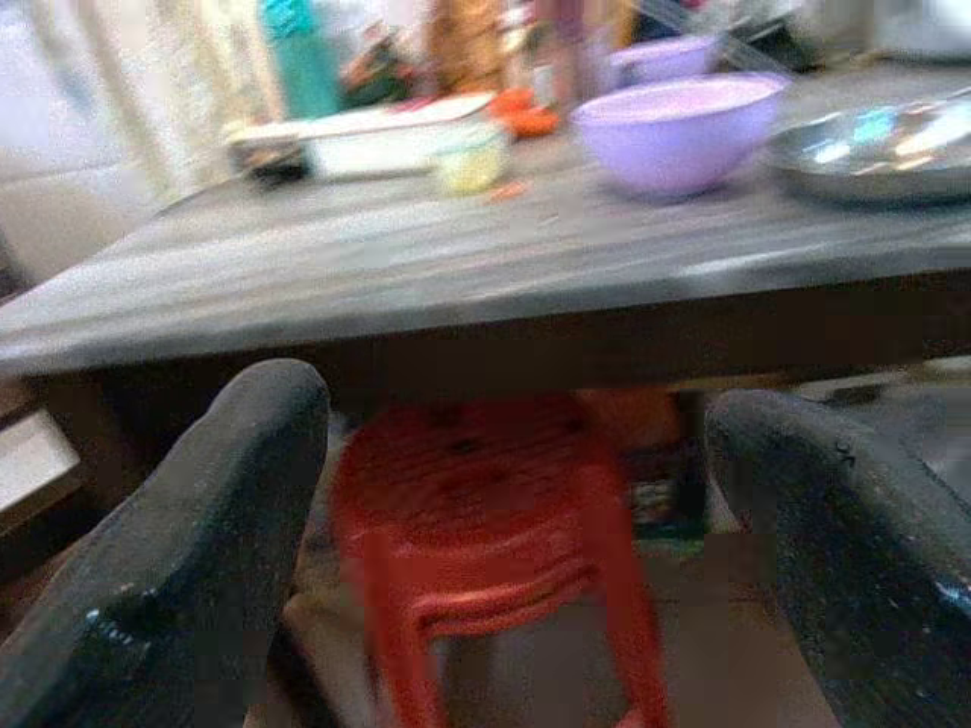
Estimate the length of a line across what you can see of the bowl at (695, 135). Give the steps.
Real span ≈ 12.2 cm
Edges: (585, 151), (773, 124)
Apparent span = sqrt((773 - 585)^2 + (151 - 124)^2) = 190 px
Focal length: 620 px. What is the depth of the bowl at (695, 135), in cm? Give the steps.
Distance = focal length * real span / apparent span = 620 * 12.2 / 190 = 39.8 cm
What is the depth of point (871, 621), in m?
0.07
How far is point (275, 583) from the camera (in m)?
0.08
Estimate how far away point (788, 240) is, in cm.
33.6
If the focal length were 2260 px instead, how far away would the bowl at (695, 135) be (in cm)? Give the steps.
Distance = focal length * real span / apparent span = 2260 * 12.2 / 190 = 145.1 cm
